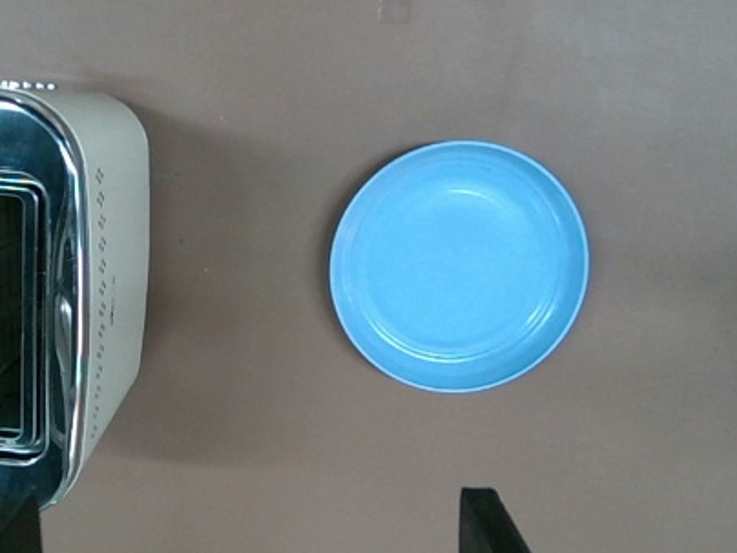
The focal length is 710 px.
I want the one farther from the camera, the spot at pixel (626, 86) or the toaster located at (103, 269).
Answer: The spot at pixel (626, 86).
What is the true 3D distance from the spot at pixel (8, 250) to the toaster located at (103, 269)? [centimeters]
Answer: 5.9 cm.
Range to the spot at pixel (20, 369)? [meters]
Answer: 0.376 m.
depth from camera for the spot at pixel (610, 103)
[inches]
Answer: 21.9 in.
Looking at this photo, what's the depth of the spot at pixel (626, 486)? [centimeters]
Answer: 64.0 cm.
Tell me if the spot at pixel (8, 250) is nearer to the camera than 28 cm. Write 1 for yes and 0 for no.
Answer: 0
